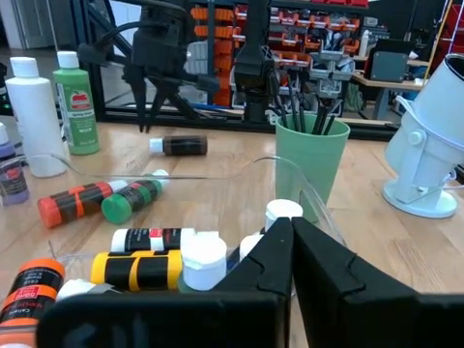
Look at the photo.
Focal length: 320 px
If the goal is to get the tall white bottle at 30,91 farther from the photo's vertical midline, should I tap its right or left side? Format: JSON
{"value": "right"}

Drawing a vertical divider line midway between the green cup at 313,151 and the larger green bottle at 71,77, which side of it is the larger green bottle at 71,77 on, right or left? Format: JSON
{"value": "left"}

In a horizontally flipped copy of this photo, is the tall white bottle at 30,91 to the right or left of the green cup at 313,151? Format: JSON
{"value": "right"}

